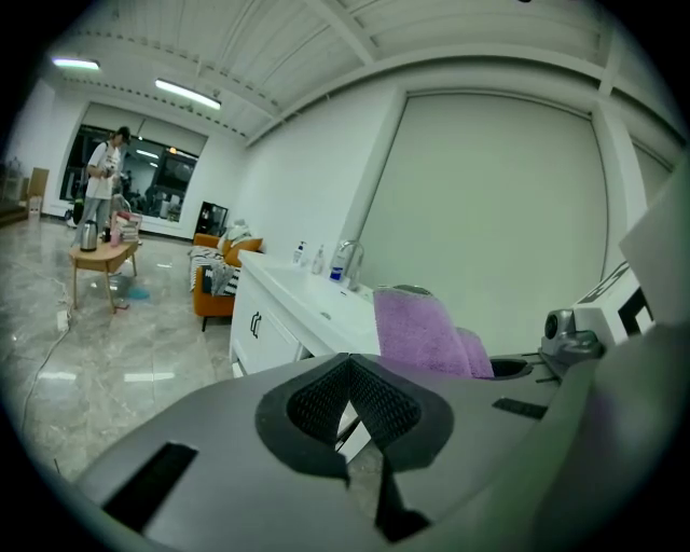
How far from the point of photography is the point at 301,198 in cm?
136.3

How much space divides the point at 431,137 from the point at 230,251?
224.5 centimetres

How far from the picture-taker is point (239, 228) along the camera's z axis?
183.6 cm

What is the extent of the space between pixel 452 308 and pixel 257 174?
313.2 cm

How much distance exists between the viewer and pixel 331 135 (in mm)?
1246

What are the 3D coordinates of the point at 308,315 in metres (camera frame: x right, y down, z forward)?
(-0.106, 0.110, 0.422)

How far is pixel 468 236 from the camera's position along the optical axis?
0.756 metres

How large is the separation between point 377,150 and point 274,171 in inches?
59.60

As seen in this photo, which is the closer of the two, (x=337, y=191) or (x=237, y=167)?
(x=337, y=191)

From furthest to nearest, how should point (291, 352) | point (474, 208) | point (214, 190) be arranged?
point (214, 190), point (474, 208), point (291, 352)

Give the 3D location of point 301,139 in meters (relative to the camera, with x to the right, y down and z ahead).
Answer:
(-0.558, -1.601, 1.572)

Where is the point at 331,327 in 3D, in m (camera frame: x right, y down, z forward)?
(-0.040, 0.127, 0.378)

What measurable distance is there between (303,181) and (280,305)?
1.289 meters

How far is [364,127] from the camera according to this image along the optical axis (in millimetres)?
1022

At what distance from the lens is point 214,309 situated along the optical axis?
40.97 inches

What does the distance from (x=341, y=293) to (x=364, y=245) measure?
0.451m

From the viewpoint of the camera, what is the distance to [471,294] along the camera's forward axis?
72.8 centimetres

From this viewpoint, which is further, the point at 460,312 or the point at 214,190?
the point at 214,190

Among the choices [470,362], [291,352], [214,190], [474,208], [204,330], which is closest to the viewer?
[470,362]

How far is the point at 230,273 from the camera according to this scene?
3.513 ft

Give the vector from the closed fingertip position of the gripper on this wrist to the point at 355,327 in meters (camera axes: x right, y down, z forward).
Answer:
(0.023, 0.188, 0.609)

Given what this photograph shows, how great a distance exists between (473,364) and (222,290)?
1393 mm

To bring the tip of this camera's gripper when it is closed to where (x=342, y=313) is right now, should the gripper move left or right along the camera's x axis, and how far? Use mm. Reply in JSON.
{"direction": "left", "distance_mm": 38}

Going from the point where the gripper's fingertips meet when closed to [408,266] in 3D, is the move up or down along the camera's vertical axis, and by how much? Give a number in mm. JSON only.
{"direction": "up", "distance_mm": 98}

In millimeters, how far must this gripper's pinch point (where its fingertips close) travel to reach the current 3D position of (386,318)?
36

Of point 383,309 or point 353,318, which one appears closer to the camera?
point 383,309

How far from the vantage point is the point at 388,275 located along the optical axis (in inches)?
39.68
